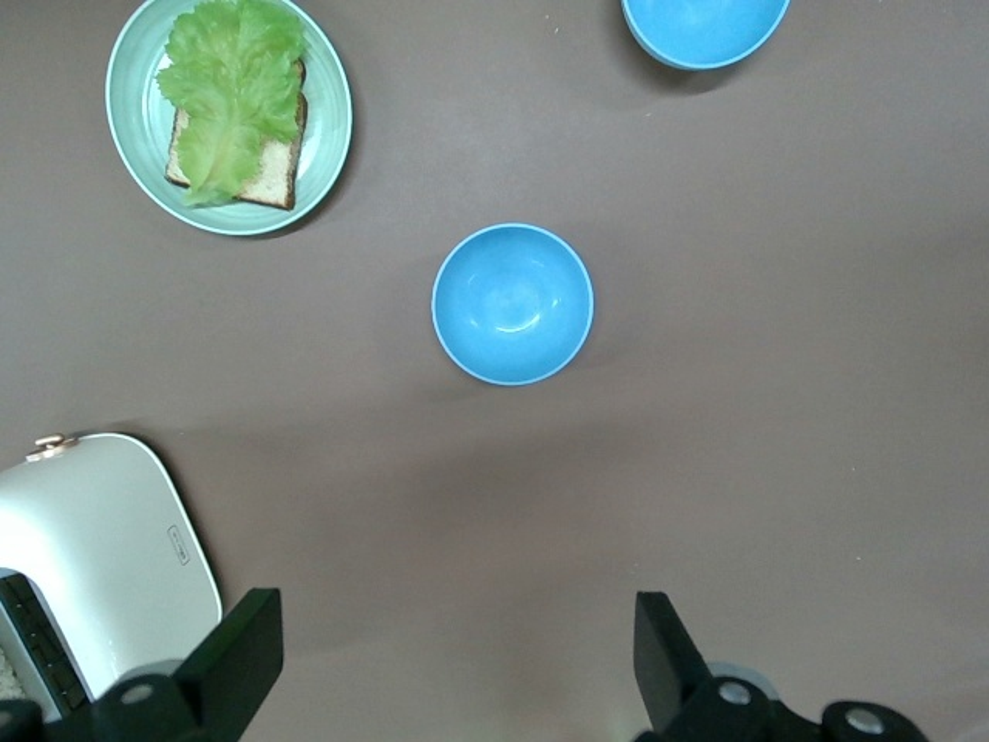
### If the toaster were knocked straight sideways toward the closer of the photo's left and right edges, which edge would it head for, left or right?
Left.

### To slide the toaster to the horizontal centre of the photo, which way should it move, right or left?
Right.

